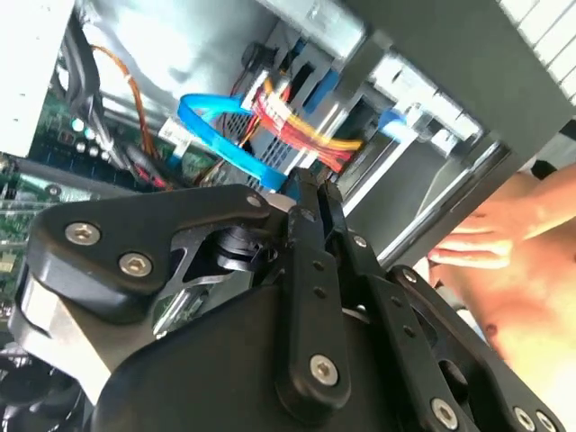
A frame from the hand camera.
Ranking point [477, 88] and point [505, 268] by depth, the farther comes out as point [505, 268].
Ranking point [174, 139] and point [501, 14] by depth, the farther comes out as point [174, 139].
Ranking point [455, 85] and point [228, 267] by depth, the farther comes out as point [455, 85].
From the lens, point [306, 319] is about 7.1 cm away.
